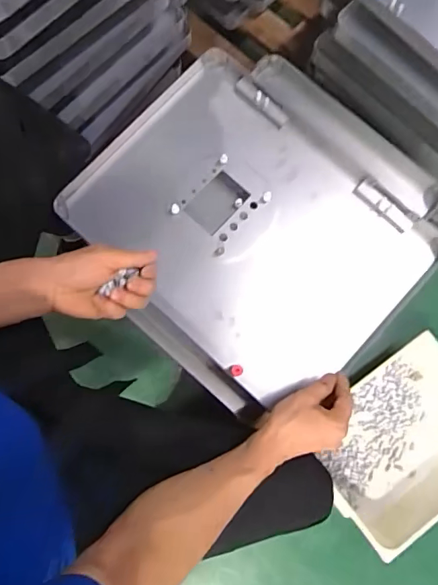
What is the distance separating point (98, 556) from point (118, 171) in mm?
497

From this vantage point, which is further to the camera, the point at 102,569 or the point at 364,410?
the point at 364,410

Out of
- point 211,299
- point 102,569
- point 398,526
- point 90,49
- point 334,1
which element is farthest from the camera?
point 398,526

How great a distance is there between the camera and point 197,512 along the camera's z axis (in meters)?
0.462

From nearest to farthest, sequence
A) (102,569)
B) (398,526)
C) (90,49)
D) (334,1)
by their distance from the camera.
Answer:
(102,569)
(90,49)
(334,1)
(398,526)

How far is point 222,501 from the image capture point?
47.1 cm

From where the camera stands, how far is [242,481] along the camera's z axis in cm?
48.6

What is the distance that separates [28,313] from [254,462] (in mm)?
288

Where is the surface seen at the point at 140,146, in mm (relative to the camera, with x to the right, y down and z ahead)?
(-117, -215, 687)

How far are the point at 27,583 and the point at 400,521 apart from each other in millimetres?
851

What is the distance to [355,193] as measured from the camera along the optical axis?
70.4 cm

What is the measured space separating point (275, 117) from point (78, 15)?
315 millimetres

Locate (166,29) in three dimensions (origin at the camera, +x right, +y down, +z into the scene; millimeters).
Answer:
(-95, -468, 839)

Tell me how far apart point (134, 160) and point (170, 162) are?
0.175ft

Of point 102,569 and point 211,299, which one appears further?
point 211,299

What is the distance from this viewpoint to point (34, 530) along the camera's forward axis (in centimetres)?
37.8

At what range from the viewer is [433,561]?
3.119ft

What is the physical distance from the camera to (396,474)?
1004 mm

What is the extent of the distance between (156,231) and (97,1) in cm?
34.2

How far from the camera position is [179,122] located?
700 millimetres

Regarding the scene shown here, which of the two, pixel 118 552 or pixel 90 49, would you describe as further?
pixel 90 49

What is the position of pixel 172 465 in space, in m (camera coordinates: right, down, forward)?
(-0.053, 0.197, 0.523)

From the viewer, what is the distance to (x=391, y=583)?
929 millimetres
